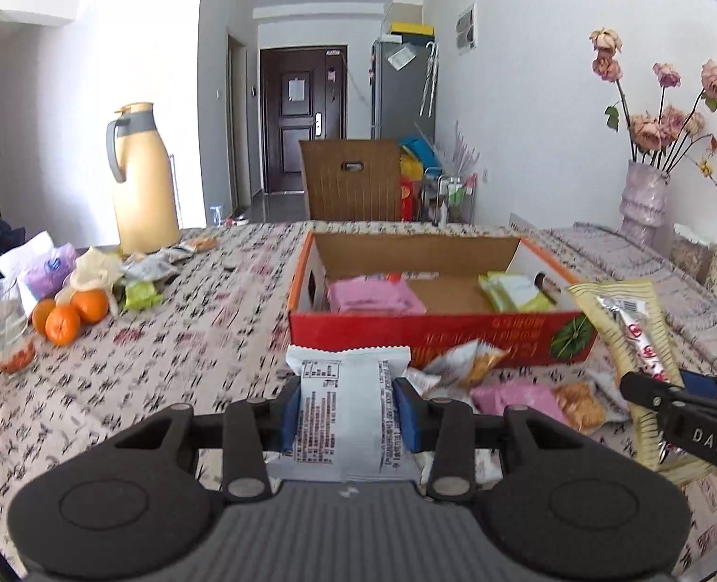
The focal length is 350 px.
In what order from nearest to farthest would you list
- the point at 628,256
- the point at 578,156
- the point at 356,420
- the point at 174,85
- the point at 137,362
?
1. the point at 356,420
2. the point at 137,362
3. the point at 628,256
4. the point at 578,156
5. the point at 174,85

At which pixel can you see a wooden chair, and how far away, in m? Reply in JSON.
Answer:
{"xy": [352, 181], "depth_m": 1.254}

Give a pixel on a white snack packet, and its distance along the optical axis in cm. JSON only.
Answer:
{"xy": [345, 403], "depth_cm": 12.5}

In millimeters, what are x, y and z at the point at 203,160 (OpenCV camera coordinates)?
(-1256, -1078, 2528)

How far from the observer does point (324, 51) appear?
385.8 cm

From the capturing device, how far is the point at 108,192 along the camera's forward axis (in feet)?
7.971

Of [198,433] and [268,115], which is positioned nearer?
[198,433]

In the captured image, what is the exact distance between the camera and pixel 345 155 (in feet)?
4.036

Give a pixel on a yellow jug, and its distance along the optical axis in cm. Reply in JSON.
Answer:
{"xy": [139, 183], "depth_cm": 55.2}

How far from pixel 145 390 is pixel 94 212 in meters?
3.232

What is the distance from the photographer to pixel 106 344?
0.341 m

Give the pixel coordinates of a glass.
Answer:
(3,328)

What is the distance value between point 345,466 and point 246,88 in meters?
4.306

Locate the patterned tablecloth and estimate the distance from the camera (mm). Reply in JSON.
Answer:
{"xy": [169, 361], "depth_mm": 325}

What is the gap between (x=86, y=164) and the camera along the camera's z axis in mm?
2275

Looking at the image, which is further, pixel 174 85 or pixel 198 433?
pixel 174 85

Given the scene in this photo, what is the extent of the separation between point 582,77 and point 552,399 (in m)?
1.268

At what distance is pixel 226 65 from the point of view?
9.140 ft

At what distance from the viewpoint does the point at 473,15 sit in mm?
1666

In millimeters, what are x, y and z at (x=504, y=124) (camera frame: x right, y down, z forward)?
(782, -891, 1605)

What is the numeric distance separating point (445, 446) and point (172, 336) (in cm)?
37.5

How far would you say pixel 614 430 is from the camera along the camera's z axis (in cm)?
23.9

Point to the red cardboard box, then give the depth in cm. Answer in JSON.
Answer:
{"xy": [432, 335], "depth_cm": 29.9}
